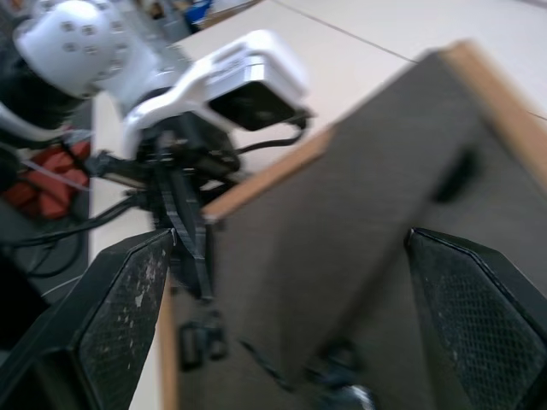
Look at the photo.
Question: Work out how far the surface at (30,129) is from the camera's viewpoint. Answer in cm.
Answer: 22.7 cm or so.

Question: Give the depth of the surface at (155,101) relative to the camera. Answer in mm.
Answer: About 180 mm.

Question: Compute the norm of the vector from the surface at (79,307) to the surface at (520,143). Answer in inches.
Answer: approx 5.5 in

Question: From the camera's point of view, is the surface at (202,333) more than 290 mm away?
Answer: No

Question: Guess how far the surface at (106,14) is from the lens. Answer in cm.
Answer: Somewhere near 18.4 cm.

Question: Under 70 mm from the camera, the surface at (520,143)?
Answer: No

